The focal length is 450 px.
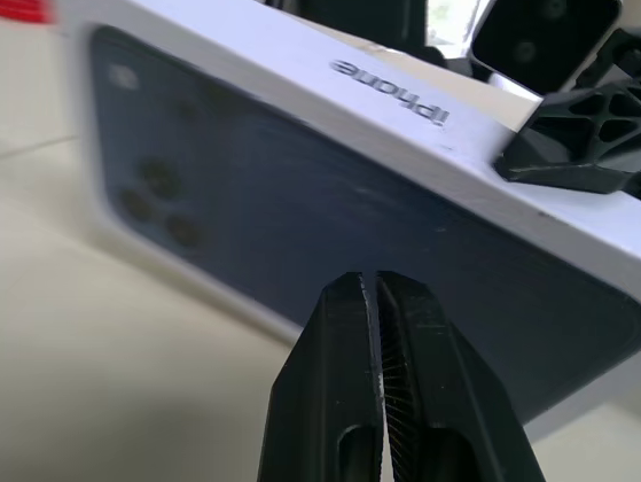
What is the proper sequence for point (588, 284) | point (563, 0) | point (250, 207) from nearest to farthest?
point (588, 284) < point (250, 207) < point (563, 0)

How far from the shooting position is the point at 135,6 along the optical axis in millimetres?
106

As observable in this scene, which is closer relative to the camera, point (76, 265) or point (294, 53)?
point (294, 53)

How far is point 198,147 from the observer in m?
0.125

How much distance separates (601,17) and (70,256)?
0.738 ft

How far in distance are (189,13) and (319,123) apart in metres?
0.040

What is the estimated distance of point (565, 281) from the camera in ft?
0.330

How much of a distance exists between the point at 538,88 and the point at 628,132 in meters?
0.085

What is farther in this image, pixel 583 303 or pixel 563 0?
pixel 563 0

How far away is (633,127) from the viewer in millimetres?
104

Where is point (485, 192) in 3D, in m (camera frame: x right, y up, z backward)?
(0.035, 0.010, -0.096)

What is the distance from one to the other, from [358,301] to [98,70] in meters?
0.098

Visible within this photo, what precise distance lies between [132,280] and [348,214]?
112 millimetres

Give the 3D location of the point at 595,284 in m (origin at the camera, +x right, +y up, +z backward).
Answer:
(0.060, -0.009, -0.098)

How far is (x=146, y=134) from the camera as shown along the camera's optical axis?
13.0 cm

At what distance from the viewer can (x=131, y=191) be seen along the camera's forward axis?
152mm

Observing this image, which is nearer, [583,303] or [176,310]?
[583,303]

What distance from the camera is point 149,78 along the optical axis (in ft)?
0.386

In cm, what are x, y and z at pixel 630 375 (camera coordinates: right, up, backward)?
(7.5, -3.3, -10.7)

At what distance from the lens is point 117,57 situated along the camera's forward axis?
118 mm

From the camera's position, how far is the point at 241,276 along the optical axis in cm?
15.9

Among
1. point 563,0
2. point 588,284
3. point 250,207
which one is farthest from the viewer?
point 563,0
